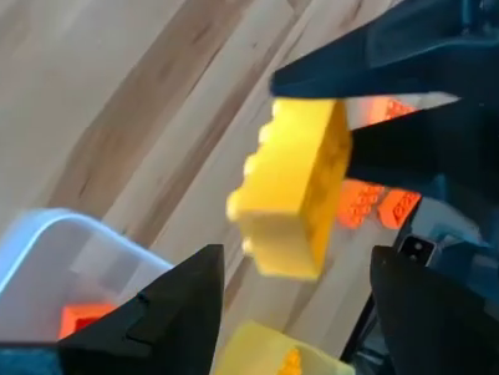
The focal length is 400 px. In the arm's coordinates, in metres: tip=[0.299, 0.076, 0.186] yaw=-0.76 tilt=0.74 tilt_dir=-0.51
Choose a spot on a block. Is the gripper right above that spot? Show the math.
Block: pixel (291, 191)
Spot straight below the gripper: (73, 182)
Gap right in the image ~ 0.008 m
Gap up in the image ~ 0.017 m, after correcting for the viewing angle (in raw pixels, the point is below the landing spot)
Image right, in the arm's axes = (cos(yaw), sin(yaw)) = (cos(-0.76), sin(-0.76)) = (0.725, -0.689)
Image up, in the arm's axes = (-sin(yaw), cos(yaw)) = (0.689, 0.725)
Move = gap right * image right + gap up * image up = 0.008 * (0.725, -0.689) + 0.017 * (0.689, 0.725) = (0.018, 0.007) m
Goal = tip + move = (0.299, 0.076) + (0.018, 0.007) = (0.317, 0.083) m
Distance to move = sqrt(0.018**2 + 0.007**2) = 0.019 m
Lined up (within 0.02 m)? 0.019 < 0.02, so yes
